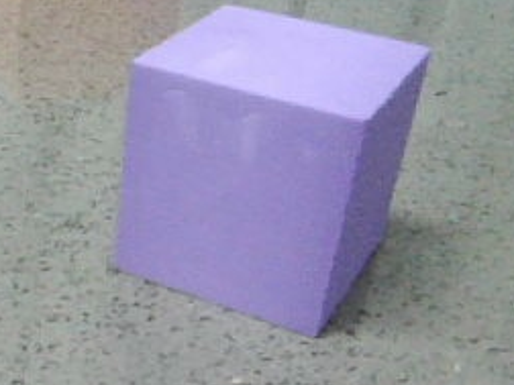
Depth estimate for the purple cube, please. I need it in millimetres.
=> 238 millimetres
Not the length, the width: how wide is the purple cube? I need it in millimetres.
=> 75 millimetres
